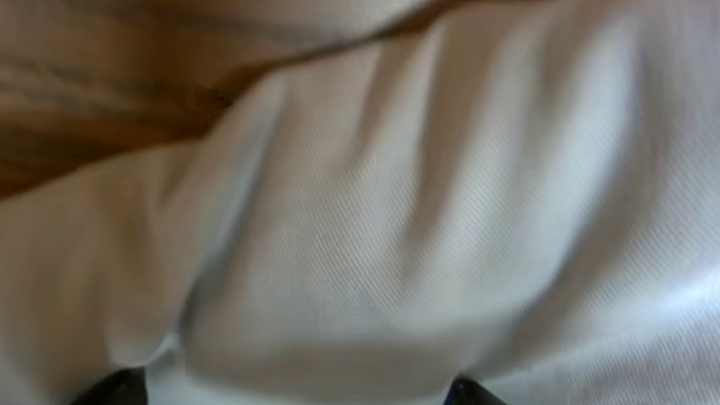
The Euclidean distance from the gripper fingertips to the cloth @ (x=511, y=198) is 50mm.
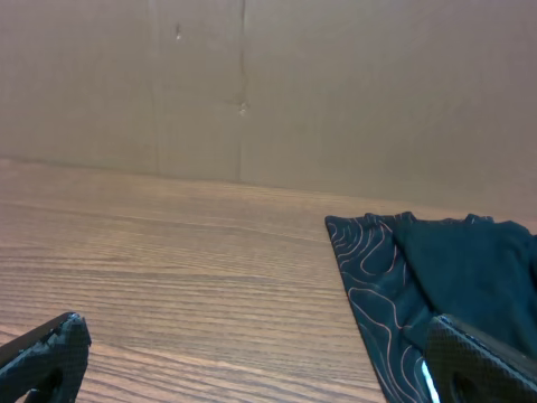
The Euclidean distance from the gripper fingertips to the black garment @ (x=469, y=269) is 358mm.
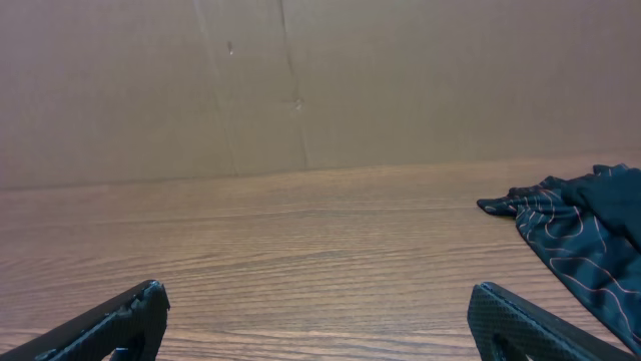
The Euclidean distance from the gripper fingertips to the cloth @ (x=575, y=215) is 402mm.
